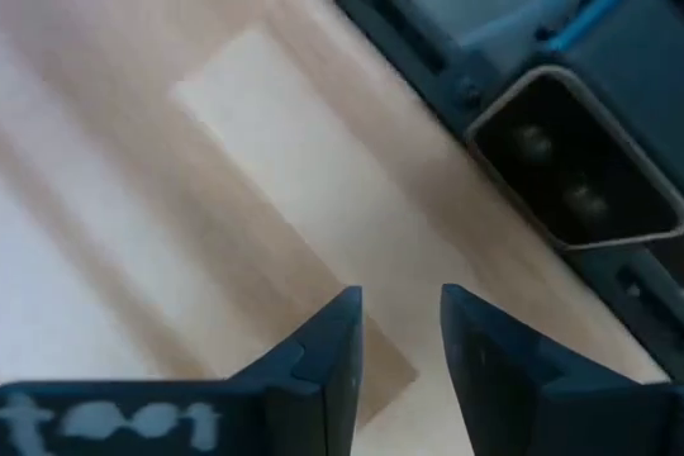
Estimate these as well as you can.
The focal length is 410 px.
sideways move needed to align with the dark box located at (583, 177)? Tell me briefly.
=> About 3.6 cm right.
